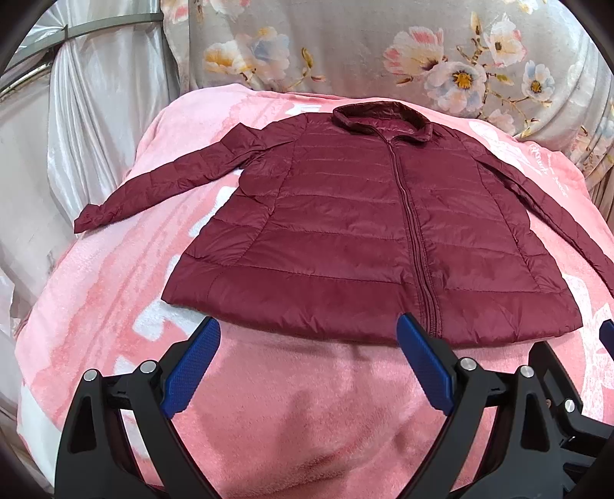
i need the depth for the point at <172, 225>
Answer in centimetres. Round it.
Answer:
Maybe 33 centimetres.
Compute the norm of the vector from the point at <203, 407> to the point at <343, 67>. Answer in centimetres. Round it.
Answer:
I get 78 centimetres.
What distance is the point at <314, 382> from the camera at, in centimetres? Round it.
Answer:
Approximately 19 centimetres.
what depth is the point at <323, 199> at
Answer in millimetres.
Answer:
304 millimetres.
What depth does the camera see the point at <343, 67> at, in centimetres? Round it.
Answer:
Estimated at 52 centimetres.
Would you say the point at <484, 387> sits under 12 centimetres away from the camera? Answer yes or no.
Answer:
yes
